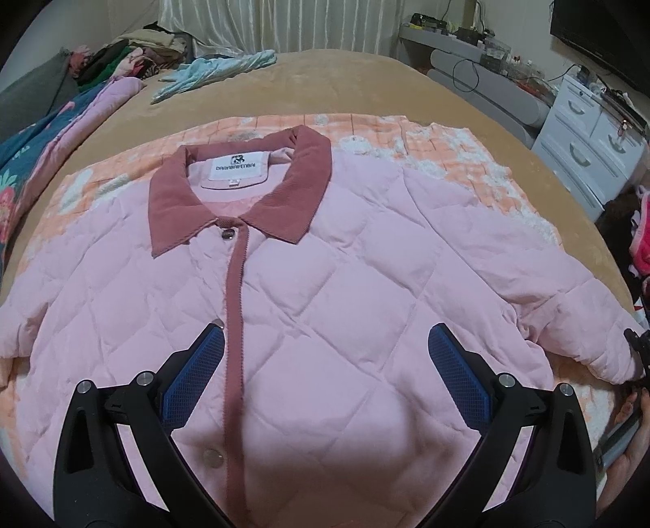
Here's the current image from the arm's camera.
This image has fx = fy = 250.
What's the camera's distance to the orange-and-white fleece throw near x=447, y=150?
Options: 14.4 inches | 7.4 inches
14.4 inches
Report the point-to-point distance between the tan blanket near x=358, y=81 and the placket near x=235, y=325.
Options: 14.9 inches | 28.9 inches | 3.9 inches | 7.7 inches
28.9 inches
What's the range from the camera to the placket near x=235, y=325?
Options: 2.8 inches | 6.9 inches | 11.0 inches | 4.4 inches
6.9 inches
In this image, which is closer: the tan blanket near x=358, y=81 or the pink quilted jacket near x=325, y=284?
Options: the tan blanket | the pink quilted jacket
the pink quilted jacket
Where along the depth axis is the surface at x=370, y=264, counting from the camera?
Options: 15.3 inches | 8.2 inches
8.2 inches
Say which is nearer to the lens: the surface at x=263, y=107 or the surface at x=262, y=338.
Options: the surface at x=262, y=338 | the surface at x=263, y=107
the surface at x=262, y=338
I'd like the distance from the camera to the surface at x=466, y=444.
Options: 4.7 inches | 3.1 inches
4.7 inches
